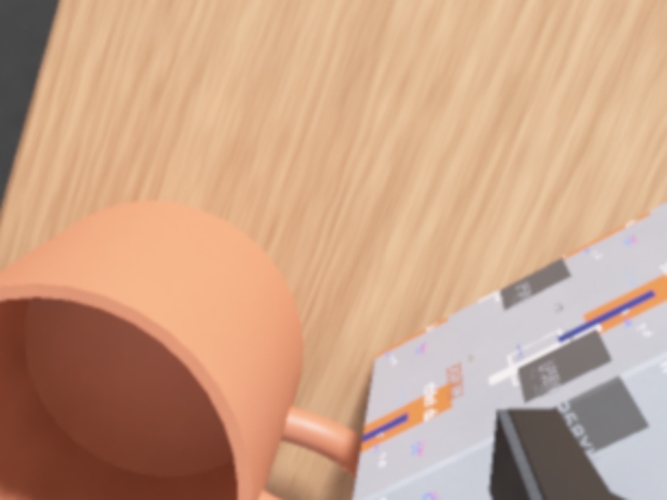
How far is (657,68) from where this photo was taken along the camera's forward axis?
274 millimetres

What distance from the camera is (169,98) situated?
0.948ft

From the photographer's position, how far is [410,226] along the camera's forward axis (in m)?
0.292

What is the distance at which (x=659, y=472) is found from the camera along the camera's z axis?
20.5cm

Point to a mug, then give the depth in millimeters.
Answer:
(118, 431), 313 millimeters

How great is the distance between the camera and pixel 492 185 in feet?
0.940

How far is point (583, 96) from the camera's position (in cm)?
27.8
